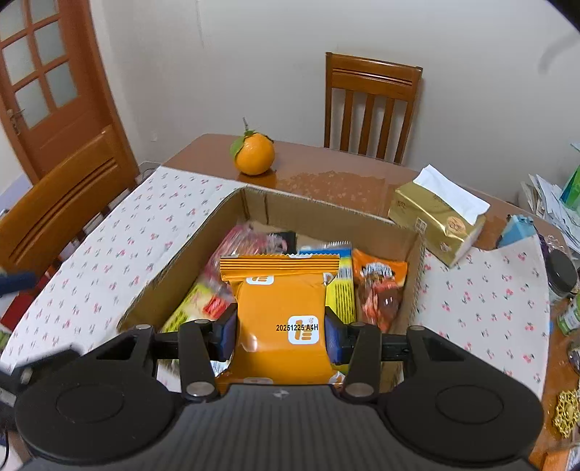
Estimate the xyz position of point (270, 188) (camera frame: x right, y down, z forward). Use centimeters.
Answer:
(-1.8, -11.0, 48.3)

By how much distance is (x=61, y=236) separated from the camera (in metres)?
0.440

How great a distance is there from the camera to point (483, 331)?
0.271 m

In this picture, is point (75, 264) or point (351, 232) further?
point (75, 264)

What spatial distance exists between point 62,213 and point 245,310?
21.66 inches

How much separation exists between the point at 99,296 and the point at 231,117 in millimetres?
1293

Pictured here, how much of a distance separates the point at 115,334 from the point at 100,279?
0.371 ft

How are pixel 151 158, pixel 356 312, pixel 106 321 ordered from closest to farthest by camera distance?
pixel 356 312 < pixel 106 321 < pixel 151 158

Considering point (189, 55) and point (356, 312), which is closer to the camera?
point (356, 312)

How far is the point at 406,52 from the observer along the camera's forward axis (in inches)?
29.93

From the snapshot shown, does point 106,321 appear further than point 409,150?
No

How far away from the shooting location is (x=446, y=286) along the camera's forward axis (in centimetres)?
32.2

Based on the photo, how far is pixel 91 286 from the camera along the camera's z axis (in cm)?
35.4

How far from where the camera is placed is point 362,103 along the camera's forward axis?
0.970 meters

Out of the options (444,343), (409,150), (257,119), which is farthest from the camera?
(257,119)

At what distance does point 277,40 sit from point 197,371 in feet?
4.229

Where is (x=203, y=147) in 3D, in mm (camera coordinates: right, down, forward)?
(-188, -247, 608)

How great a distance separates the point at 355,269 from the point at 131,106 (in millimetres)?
2024

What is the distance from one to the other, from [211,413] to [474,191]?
62.3 centimetres

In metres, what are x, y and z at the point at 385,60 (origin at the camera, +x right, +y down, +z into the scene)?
(0.420, -0.752, 0.825)

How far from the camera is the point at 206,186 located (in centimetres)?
49.3

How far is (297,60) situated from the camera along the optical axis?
3.209ft

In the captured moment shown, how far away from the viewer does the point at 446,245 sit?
12.88 inches
